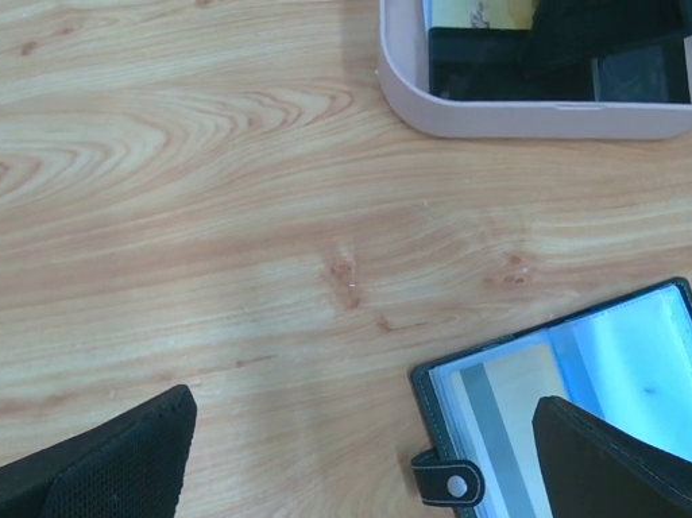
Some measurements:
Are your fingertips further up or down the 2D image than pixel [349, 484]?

Up.

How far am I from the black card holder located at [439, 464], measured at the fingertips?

13.3 cm.

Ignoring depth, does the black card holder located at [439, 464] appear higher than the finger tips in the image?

No.

